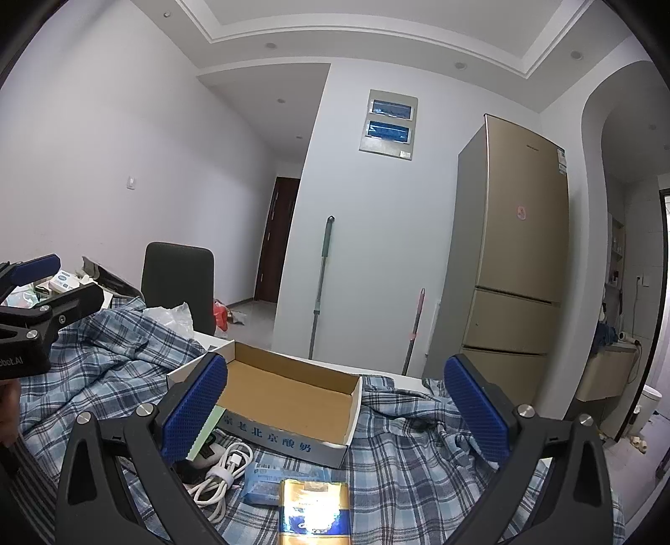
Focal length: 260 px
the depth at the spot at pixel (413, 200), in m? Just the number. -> 1.412
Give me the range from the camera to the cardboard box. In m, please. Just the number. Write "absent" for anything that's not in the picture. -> 0.373
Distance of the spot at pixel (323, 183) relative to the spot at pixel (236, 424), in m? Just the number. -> 1.434
